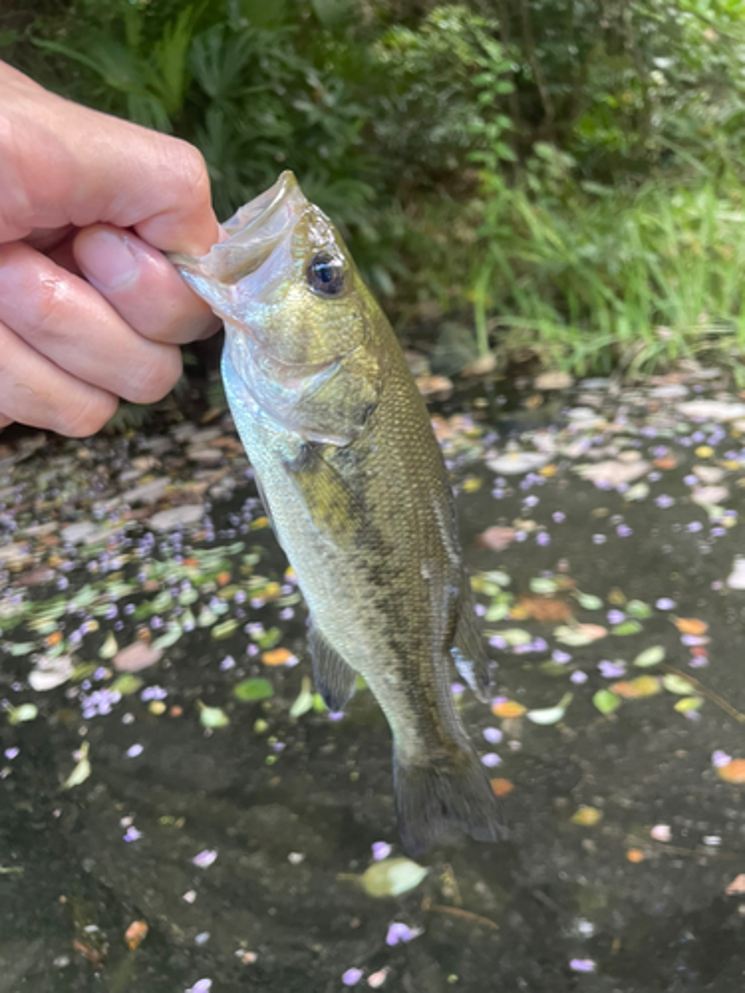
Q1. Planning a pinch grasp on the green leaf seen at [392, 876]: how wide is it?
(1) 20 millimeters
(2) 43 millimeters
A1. 1

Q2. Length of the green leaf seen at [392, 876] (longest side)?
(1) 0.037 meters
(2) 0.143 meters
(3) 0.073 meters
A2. 1

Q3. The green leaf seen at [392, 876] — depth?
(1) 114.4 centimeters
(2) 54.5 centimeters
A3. 2

